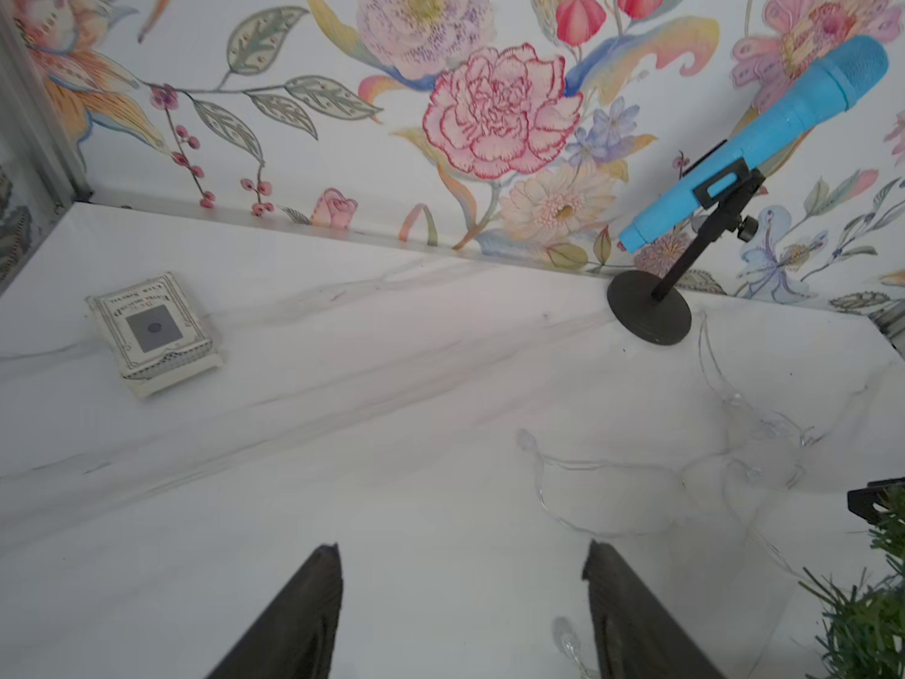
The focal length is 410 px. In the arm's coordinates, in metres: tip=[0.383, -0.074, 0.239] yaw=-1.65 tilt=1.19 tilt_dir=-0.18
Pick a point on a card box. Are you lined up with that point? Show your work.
Card box: pixel (153, 324)
Where the gripper would land, going straight down: (377, 659)
Error right in the image ≈ -0.212 m
Error up in the image ≈ 0.204 m
Image right, in the arm's axes = (cos(yaw), sin(yaw)) = (cos(-1.65), sin(-1.65)) = (-0.079, -0.997)
Image up, in the arm's axes = (-sin(yaw), cos(yaw)) = (0.997, -0.079)
Move = error right * image right + error up * image up = -0.212 * (-0.079, -0.997) + 0.204 * (0.997, -0.079) = (0.220, 0.195) m
New position = tip + move = (0.383, -0.074) + (0.220, 0.195) = (0.603, 0.121) m
Length of the move = sqrt(0.220^2 + 0.195^2) = 0.294 m
Lined up (within 0.02 m)? 0.294 >= 0.02, so no
